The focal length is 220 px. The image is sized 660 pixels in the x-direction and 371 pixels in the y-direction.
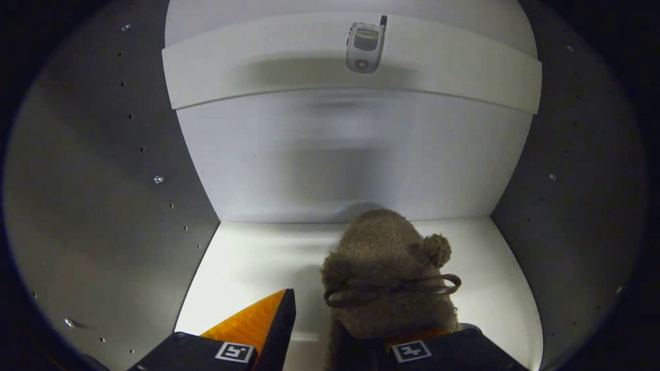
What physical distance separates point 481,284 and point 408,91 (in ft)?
0.677

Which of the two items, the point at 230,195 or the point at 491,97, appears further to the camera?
the point at 230,195

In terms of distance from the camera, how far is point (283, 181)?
20.5 cm

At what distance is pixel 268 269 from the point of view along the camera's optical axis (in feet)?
0.620

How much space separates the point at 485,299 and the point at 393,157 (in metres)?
0.176

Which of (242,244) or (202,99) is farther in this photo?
(242,244)

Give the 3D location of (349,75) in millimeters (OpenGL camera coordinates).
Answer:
(14, 92, -143)

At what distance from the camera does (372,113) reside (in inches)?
6.36

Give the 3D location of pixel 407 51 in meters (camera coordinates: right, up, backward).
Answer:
(0.056, 0.113, -0.127)

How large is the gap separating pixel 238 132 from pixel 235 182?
0.061 meters

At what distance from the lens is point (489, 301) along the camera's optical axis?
13.7 centimetres

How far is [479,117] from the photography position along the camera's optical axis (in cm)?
15.4

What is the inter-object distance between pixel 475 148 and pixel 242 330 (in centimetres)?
23.6

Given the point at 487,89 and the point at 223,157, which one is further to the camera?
the point at 223,157

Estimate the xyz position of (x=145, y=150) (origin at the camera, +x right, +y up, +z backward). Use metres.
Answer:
(-0.145, 0.035, -0.129)

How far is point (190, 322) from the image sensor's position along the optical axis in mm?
129

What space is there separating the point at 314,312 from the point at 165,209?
16.0 centimetres

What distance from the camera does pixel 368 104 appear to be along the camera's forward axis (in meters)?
0.157

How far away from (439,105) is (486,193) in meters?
0.133

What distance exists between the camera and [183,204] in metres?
0.180

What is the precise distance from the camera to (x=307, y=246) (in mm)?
214
